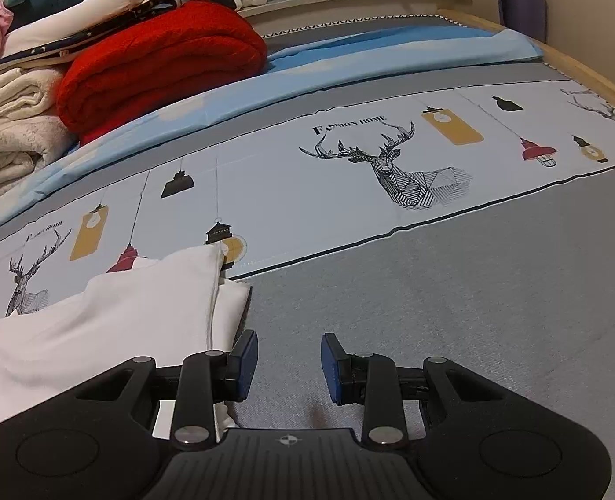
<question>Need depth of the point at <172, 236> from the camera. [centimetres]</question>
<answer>41</answer>
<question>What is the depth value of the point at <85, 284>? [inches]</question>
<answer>15</answer>
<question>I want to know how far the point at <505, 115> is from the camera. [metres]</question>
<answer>0.48</answer>
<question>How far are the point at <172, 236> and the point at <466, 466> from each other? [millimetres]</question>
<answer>422</answer>
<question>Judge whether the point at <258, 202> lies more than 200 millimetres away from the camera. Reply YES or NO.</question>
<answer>YES</answer>
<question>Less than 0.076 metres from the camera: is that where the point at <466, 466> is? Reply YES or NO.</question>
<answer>YES</answer>
